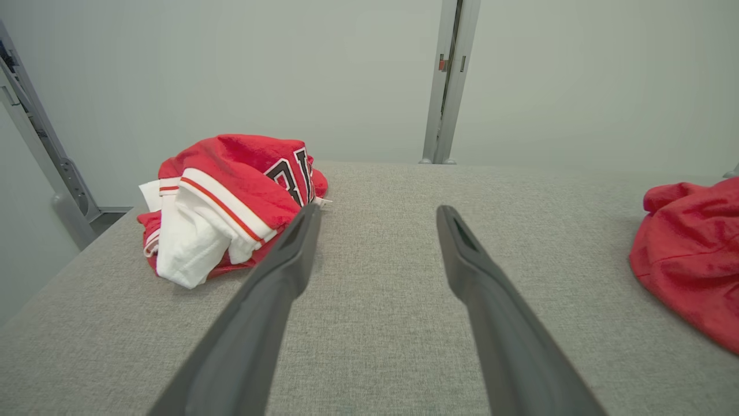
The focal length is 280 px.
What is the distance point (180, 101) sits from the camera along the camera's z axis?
2.178 feet

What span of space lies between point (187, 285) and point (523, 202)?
1.184ft

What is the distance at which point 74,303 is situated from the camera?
0.721 feet

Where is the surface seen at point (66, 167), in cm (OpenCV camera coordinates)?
(-82.5, -8.7, 72.5)

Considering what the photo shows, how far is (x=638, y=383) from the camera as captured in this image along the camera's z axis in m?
0.17

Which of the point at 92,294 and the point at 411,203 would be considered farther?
the point at 411,203

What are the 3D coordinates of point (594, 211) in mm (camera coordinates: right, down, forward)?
(273, 14, 332)

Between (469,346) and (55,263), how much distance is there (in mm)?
808

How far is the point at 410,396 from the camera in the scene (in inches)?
6.67

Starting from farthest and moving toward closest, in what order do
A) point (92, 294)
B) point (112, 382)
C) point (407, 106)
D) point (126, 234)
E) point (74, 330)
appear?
point (407, 106) > point (126, 234) > point (92, 294) > point (74, 330) > point (112, 382)

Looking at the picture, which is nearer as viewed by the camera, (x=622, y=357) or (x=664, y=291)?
(x=622, y=357)

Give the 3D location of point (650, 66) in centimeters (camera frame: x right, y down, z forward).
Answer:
(68.7, -32.3, 64.4)

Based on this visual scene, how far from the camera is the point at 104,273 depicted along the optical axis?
248mm

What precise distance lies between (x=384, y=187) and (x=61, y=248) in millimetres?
709

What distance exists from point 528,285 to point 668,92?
2.781 feet

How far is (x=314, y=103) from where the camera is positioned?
0.68 metres

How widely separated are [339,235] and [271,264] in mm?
207

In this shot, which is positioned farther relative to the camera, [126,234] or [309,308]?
[126,234]

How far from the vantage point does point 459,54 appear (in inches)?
24.87

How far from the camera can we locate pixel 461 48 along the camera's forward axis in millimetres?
625

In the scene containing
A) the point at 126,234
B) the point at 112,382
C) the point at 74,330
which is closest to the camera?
the point at 112,382

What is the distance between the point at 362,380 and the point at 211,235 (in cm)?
15.0

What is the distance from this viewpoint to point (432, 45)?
0.62 meters
